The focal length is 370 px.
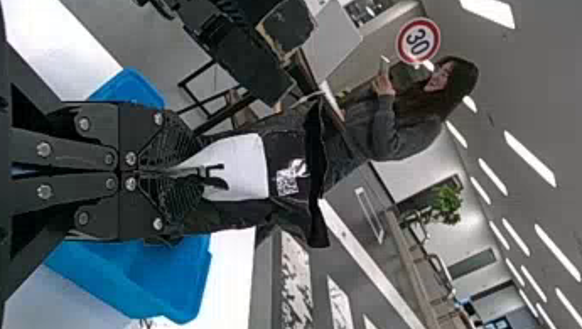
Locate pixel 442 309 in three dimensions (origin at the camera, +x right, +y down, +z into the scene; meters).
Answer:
(2.944, 2.812, 6.827)

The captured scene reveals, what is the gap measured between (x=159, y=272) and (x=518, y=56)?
421.2 cm

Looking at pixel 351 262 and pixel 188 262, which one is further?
pixel 351 262

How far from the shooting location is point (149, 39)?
2669 mm

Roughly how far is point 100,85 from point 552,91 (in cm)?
398.6

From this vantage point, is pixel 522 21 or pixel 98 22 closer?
pixel 98 22

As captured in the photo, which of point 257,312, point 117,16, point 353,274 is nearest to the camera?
point 257,312

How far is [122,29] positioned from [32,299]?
2405 millimetres

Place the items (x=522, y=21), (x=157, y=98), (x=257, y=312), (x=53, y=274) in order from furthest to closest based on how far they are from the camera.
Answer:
(x=522, y=21) → (x=257, y=312) → (x=157, y=98) → (x=53, y=274)

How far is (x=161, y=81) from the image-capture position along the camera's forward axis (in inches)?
98.33

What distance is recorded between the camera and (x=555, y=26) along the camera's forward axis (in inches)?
111.44

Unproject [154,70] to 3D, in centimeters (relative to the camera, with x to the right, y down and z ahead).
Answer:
(-90.0, -62.8, 250.3)

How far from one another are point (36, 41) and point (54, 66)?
4.0cm

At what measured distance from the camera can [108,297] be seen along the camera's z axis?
0.411m

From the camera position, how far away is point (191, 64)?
10.201 ft

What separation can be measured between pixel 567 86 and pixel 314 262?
275.3 centimetres

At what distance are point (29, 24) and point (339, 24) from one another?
1.093m

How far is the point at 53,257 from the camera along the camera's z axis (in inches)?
14.62

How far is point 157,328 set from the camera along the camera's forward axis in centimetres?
46.8

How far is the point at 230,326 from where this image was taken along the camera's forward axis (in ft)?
1.935

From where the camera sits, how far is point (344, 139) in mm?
1547

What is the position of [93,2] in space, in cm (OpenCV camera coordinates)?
(-117.1, -96.8, 227.1)

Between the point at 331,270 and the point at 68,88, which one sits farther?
the point at 331,270
